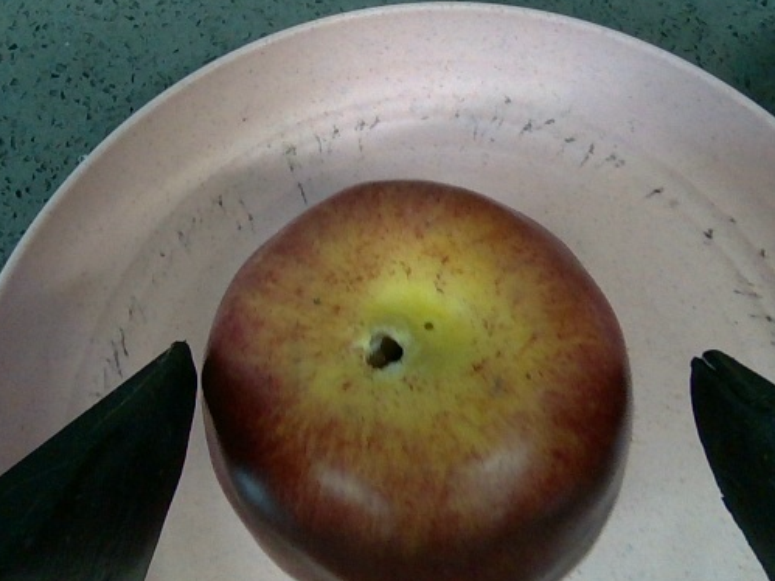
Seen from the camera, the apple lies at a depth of 3 inches.
